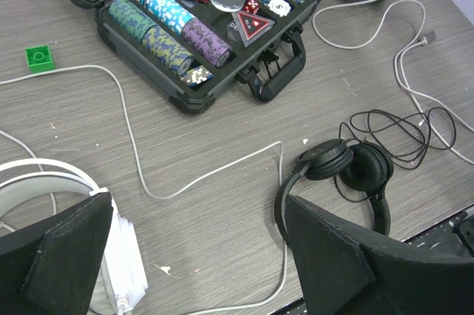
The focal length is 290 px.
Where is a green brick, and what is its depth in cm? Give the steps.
Location: (39, 58)
Edge pixels: (37, 46), (42, 71)
Size in the image = sqrt((42 - 37)**2 + (71 - 46)**2) = 25 px
Real size ~ 3.7 cm
Distance = focal length * real size / size in the image = 290 * 3.7 / 25 = 42.9 cm
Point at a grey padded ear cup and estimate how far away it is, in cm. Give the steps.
Location: (365, 174)
Edge pixels: (358, 190), (375, 148)
Size in the image = sqrt((375 - 358)**2 + (190 - 148)**2) = 45 px
Real size ~ 6.4 cm
Distance = focal length * real size / size in the image = 290 * 6.4 / 45 = 41.2 cm
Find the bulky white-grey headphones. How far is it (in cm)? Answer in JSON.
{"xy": [121, 285], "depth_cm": 26.1}
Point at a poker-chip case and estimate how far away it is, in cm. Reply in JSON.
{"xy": [193, 98], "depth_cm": 39.0}
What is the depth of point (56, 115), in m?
0.407
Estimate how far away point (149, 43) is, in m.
0.400
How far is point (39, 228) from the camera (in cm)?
9.6
